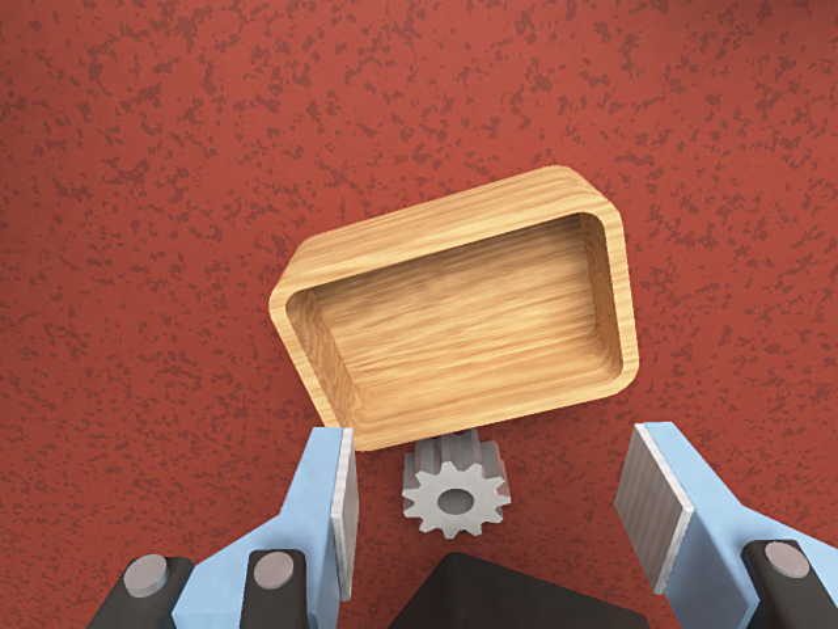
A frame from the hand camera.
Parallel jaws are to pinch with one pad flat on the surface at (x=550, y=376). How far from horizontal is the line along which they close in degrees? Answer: 0
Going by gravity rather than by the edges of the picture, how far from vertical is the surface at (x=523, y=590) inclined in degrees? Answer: 0
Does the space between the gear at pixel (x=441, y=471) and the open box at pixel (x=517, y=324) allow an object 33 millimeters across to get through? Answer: no
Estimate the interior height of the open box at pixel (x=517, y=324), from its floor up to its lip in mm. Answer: 24
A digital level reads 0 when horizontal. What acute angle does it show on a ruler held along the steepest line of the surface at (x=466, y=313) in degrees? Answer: 0
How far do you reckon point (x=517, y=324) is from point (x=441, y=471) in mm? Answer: 53
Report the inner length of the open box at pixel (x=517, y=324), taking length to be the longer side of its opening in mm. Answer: 76
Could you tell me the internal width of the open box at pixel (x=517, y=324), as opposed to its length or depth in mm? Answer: 48
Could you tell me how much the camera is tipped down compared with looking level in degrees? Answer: 62
